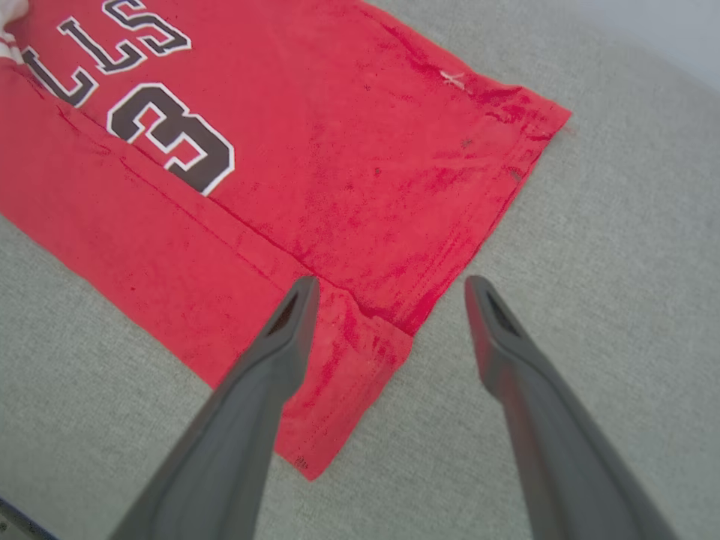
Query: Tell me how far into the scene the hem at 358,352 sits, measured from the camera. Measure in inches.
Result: About 7.7in.
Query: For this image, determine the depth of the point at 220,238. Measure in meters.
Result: It's 0.209m away.
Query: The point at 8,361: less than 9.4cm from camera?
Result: no
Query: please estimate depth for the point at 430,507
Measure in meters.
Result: About 0.189m.
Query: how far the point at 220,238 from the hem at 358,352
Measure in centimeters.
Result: About 9.9cm.
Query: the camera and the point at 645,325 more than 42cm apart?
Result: no
